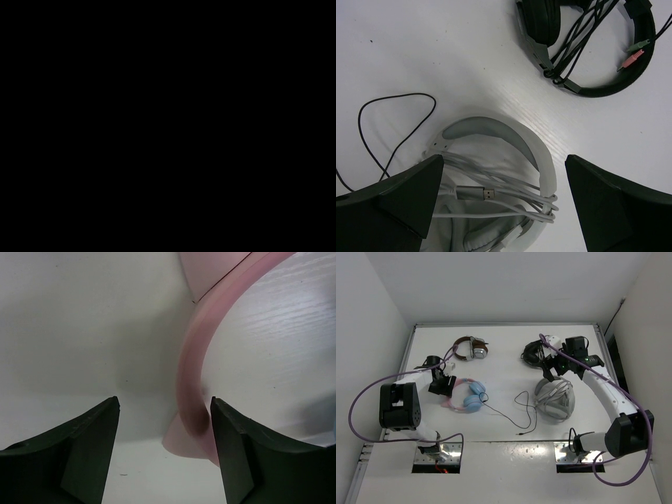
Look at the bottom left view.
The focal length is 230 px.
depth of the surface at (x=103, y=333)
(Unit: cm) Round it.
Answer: 13
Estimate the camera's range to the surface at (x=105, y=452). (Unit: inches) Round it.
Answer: 5
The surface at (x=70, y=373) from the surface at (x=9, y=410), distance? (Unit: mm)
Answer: 62
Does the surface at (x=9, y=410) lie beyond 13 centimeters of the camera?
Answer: Yes
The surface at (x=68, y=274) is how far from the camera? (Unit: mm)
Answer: 115
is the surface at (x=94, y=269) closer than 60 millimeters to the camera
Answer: No
